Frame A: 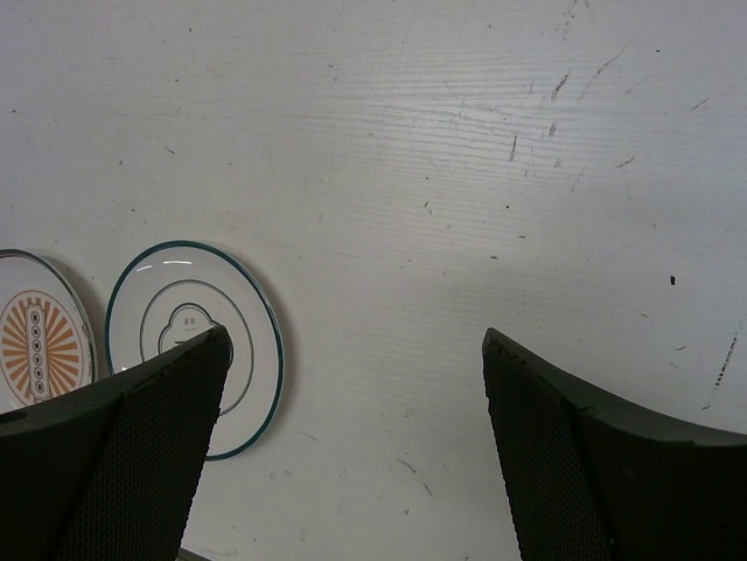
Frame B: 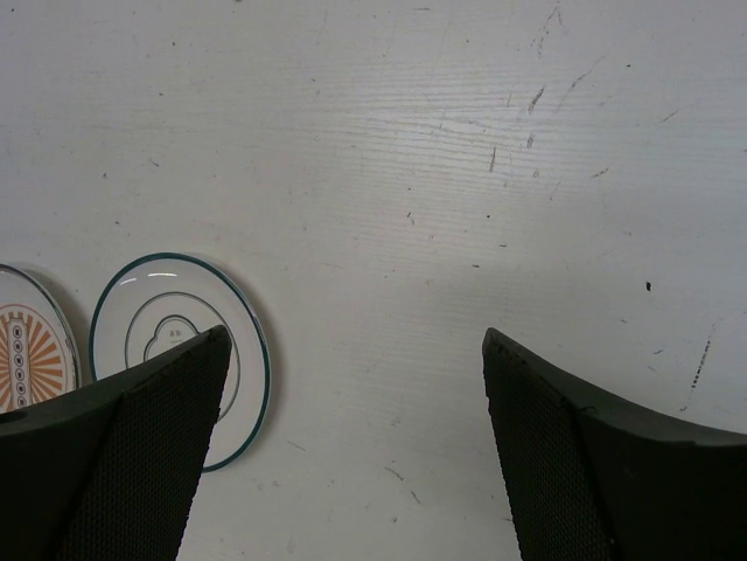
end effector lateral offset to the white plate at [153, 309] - Left: 18.6 centimetres
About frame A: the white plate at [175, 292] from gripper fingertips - 29.4 centimetres
